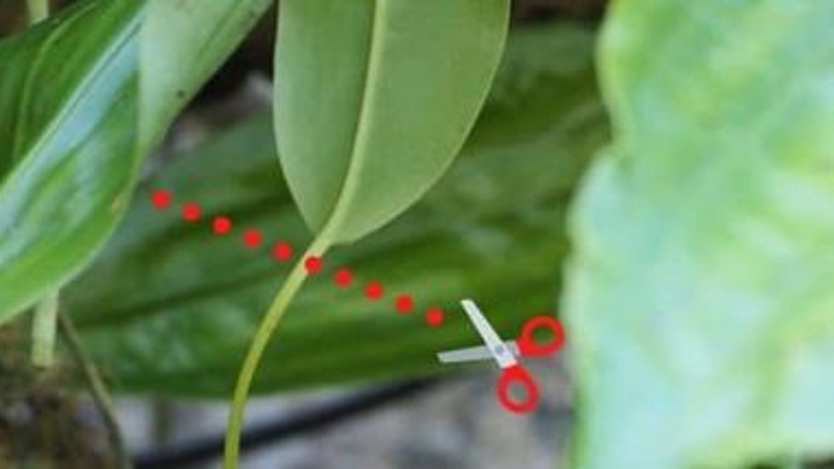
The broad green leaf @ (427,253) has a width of 6.1cm.
